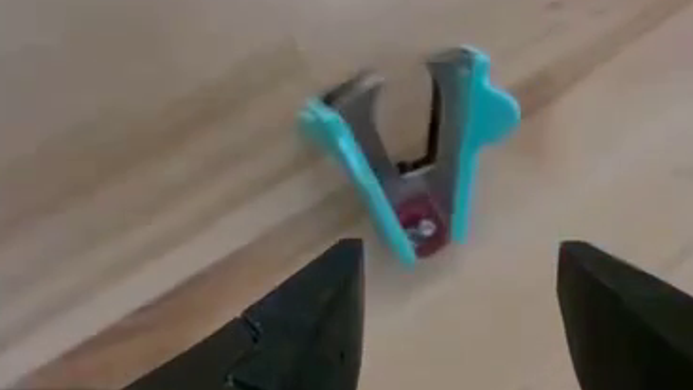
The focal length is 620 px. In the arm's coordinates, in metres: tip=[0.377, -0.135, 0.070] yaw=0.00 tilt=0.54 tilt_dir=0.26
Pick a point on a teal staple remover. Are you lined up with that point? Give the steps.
Teal staple remover: pixel (425, 201)
Going straight down, the gripper lands at: (315, 191)
Gap right in the picture ≈ 0.027 m
Gap up in the picture ≈ -0.004 m
Picture right, in the arm's axes = (cos(yaw), sin(yaw)) = (cos(0.00), sin(0.00)) = (1.000, 0.000)
Picture up, in the arm's axes = (-sin(yaw), cos(yaw)) = (0.000, 1.000)
Move = gap right × picture right + gap up × picture up = 0.027 × (1.000, 0.000) + (-0.004) × (0.000, 1.000) = (0.027, -0.004) m
Goal = tip + move = (0.377, -0.135) + (0.027, -0.004) = (0.404, -0.139) m
Distance to move = √(0.027² + (-0.004)²) = 0.027 m
Lined up (within 0.02 m)? 0.027 ≥ 0.02, so no
